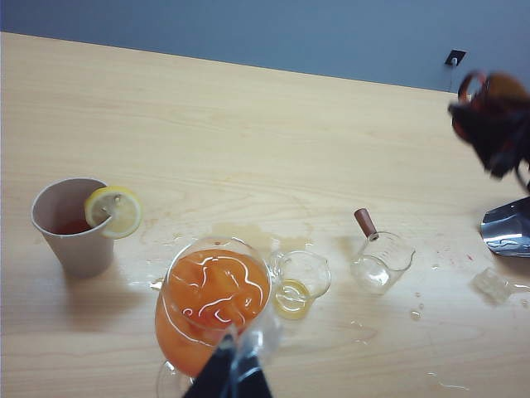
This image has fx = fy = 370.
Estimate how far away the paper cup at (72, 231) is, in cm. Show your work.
Real size ≈ 10.5 cm
Opposite edges: (65, 179), (78, 276)
Size in pixels = √((78 − 65)² + (276 − 179)²) = 98 px
Distance = focal length × real size ÷ size in pixels = 370 × 10.5 ÷ 98 = 39.6 cm
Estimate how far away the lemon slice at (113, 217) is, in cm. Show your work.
Real size ≈ 5.1 cm
Opposite edges: (113, 186), (113, 238)
Size in pixels = 238 − 186 = 52 px
Distance = focal length × real size ÷ size in pixels = 370 × 5.1 ÷ 52 = 36.3 cm
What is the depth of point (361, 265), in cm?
51.1
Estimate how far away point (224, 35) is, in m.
1.831
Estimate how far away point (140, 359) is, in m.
0.375
